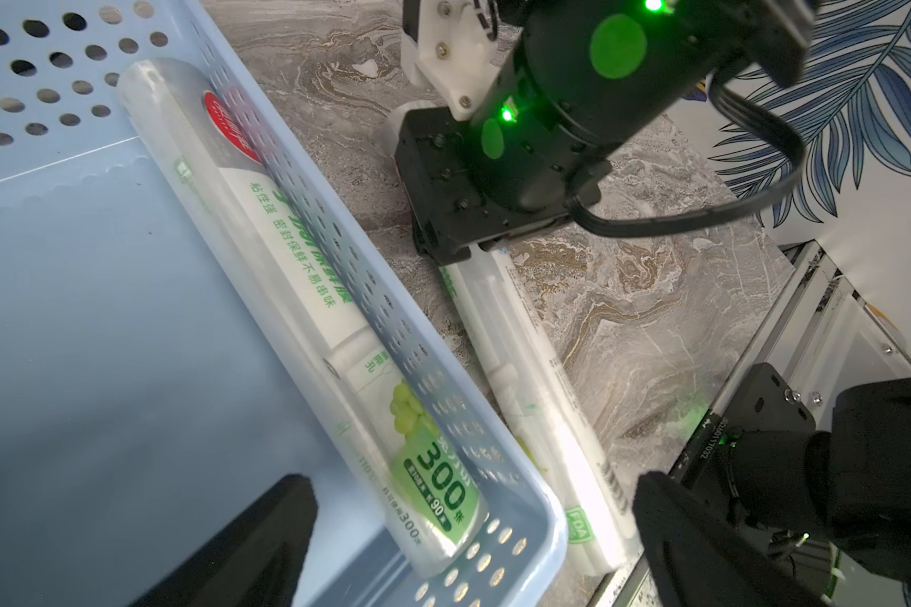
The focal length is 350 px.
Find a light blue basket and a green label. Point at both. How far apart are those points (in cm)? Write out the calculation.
Light blue basket: pixel (145, 414), depth: about 18.3 cm
Green label: pixel (428, 471), depth: about 18.1 cm
Offset across the image: about 15.0 cm
Depth offset = 18.3 - 18.1 = 0.2 cm
Straight-line distance = sqrt(offset across the image^2 + depth offset^2) = sqrt(15.0^2 + 0.2^2) = 15.0 cm
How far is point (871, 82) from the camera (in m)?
0.342
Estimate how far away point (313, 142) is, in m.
0.263
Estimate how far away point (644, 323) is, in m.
0.306
